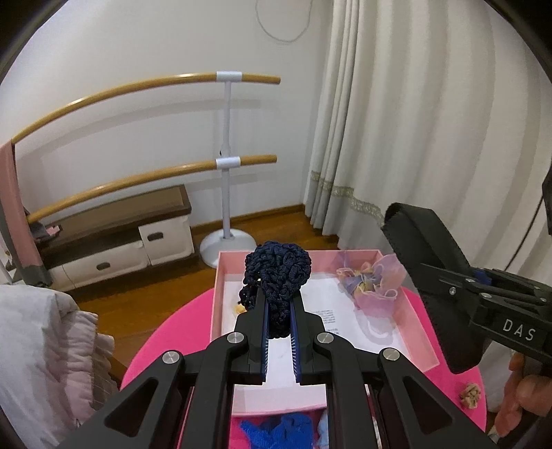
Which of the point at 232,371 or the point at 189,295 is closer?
the point at 232,371

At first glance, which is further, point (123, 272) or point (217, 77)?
point (123, 272)

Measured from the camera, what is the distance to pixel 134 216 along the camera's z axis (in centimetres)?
100.9

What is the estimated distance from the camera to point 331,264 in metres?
0.41

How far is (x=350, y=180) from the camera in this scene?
1357 millimetres

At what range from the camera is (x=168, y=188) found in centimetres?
125.7

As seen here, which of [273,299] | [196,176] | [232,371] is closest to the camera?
[232,371]

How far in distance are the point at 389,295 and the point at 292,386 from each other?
21.0 cm

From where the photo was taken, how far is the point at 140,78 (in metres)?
0.76

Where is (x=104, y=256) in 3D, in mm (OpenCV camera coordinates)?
(-1014, 96, 963)

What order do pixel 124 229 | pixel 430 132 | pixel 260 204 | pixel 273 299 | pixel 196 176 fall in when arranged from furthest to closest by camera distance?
pixel 260 204, pixel 196 176, pixel 124 229, pixel 430 132, pixel 273 299

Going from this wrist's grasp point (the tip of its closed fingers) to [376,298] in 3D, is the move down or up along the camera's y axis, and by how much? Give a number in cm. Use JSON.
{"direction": "down", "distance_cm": 6.0}

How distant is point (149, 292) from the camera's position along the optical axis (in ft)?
3.92

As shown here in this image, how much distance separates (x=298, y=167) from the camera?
5.706 feet

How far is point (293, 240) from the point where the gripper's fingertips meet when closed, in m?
1.52

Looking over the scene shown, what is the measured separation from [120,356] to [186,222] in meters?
0.88

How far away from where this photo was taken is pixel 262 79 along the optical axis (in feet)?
2.96

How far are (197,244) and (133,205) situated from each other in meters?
0.56

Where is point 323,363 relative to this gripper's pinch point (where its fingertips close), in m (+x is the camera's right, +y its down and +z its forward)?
(0.017, 0.010, -0.061)

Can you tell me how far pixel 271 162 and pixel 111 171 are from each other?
101.9 centimetres

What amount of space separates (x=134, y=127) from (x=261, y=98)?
83.1 centimetres

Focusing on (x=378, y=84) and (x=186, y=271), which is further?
(x=186, y=271)

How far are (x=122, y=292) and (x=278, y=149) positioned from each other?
1520 millimetres

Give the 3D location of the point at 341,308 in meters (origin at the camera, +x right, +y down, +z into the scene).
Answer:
(0.113, 0.121, 0.360)

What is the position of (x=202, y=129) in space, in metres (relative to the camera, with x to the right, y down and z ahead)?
(-0.471, -0.693, 1.176)

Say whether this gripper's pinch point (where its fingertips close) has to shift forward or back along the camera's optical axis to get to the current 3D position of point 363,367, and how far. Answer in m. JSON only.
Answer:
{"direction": "back", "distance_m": 0.066}

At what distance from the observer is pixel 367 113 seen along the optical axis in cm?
103.5
